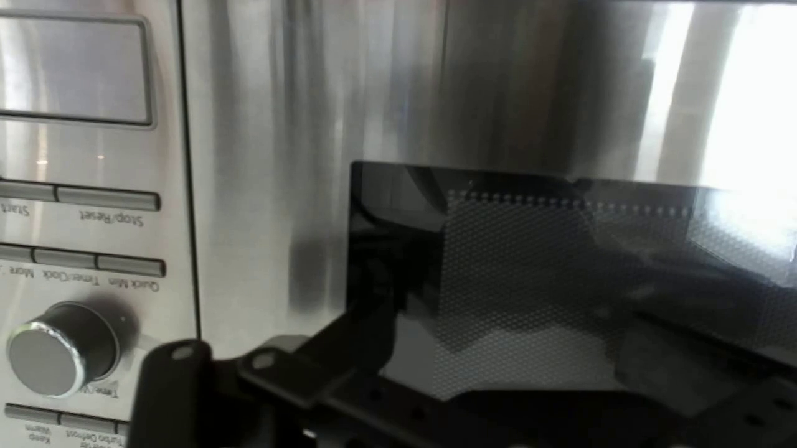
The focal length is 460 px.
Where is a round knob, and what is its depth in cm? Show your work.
Location: (62, 347)
Edge pixels: (43, 313), (81, 386)
Span in the image = √((81 - 43)² + (386 - 313)²) = 82 px
Actual span ≈ 2.7 cm
Depth = focal length · actual span / span in the image = 460 · 2.7 / 82 = 15.1 cm
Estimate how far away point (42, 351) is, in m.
0.148
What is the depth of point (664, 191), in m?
0.130
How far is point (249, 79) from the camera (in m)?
0.133
